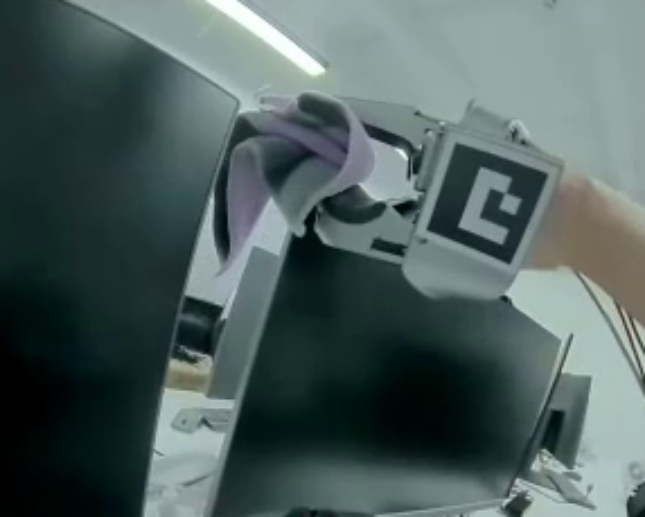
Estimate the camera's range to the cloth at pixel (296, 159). Looks like 24 centimetres.
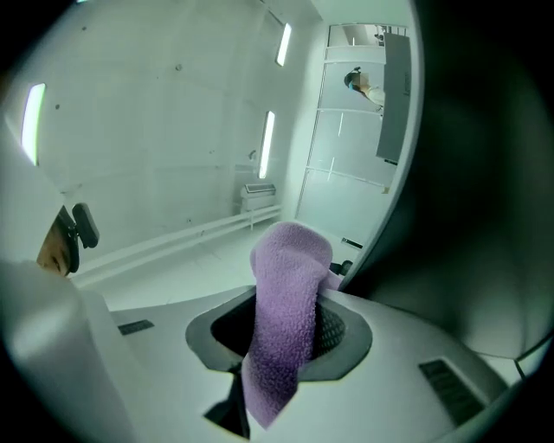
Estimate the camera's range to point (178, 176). Looks like 181 centimetres.
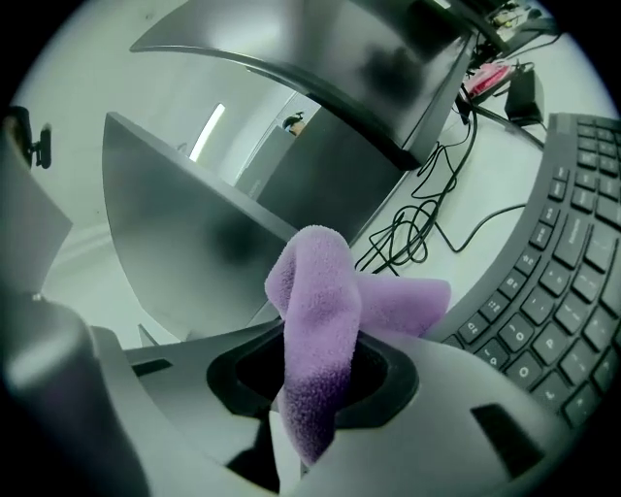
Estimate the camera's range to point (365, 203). Looks like 32 centimetres.
